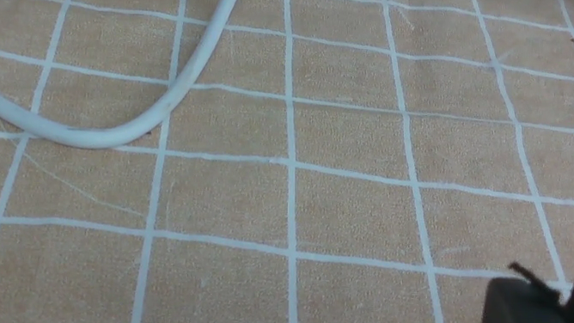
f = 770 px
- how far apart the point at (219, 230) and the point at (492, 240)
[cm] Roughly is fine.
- 9 centimetres.
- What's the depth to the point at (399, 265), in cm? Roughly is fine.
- 24 centimetres.
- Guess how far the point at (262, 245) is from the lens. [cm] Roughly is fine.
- 23 centimetres.
